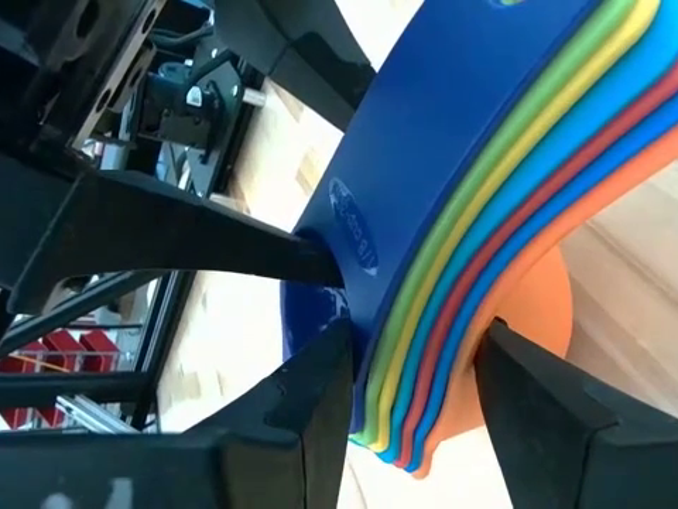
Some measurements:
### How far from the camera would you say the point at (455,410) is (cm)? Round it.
11 cm

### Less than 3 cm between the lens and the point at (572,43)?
no

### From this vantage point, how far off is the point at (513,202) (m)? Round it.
0.08 m

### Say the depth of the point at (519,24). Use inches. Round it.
3 in

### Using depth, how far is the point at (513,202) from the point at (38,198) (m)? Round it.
0.09 m

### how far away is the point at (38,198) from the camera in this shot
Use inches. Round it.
4 in

